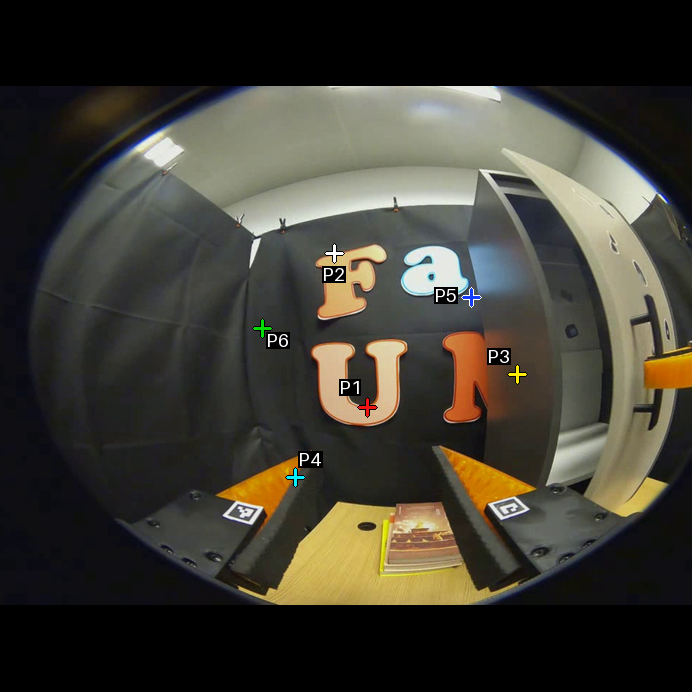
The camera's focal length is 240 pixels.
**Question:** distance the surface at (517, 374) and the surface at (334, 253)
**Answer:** 80.2cm.

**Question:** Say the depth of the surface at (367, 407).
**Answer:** 67.5cm.

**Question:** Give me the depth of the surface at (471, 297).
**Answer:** 63.3cm.

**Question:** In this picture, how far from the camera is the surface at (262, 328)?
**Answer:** 82.0cm.

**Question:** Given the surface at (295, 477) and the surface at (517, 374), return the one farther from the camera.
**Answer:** The surface at (517, 374).

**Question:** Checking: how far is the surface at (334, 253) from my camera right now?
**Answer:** 85.7cm.

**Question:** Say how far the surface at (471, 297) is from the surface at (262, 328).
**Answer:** 73.8cm.

